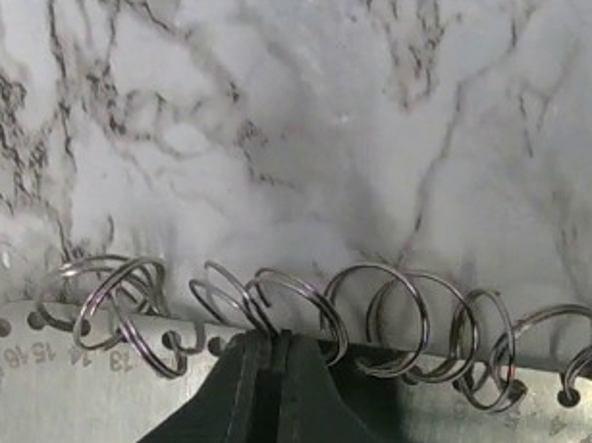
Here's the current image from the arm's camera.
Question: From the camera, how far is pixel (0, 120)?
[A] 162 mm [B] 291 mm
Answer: [A] 162 mm

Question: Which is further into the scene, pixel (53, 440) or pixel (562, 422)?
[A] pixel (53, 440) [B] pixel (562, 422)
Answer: [A] pixel (53, 440)

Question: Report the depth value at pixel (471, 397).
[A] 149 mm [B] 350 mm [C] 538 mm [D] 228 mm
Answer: [A] 149 mm

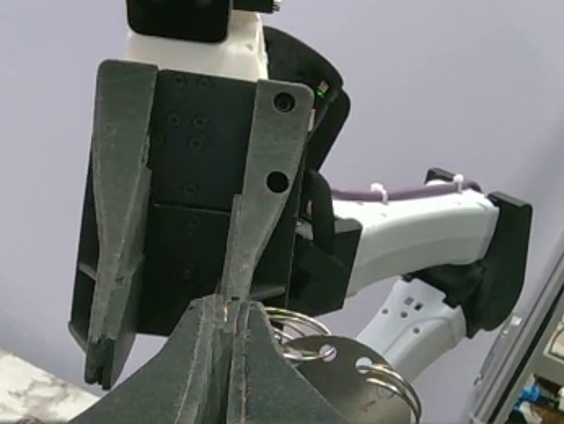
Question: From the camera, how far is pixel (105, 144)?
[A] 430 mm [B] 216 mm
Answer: [B] 216 mm

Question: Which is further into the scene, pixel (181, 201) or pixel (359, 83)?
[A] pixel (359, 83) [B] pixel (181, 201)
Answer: [A] pixel (359, 83)

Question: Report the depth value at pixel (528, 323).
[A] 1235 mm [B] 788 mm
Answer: [B] 788 mm

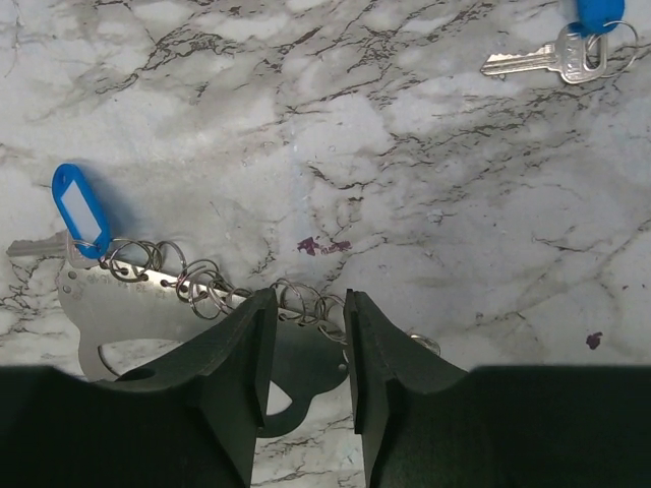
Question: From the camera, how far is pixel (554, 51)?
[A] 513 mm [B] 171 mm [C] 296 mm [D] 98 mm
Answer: [B] 171 mm

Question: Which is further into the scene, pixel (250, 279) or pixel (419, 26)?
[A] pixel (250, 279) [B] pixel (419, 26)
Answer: [A] pixel (250, 279)

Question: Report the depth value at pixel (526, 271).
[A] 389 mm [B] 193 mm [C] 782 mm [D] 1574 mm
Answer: [B] 193 mm

